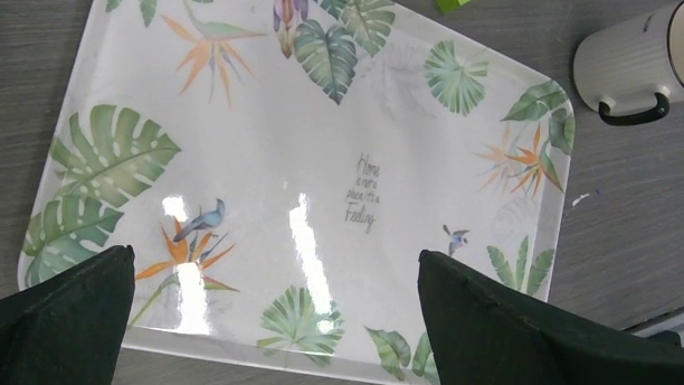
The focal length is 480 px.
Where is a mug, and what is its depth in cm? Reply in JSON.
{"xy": [654, 60], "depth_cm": 42.3}
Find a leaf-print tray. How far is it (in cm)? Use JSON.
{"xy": [302, 139], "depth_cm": 38.1}
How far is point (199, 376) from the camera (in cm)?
35.6
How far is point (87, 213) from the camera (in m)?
0.33
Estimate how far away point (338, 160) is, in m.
0.39
